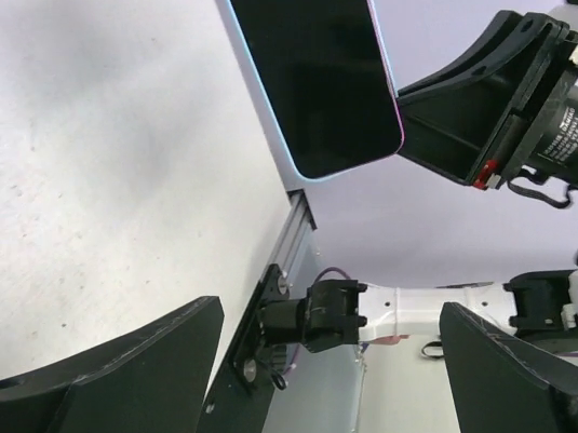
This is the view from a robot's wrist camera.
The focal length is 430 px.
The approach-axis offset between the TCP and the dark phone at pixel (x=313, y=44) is 15 cm.
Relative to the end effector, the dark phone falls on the left.
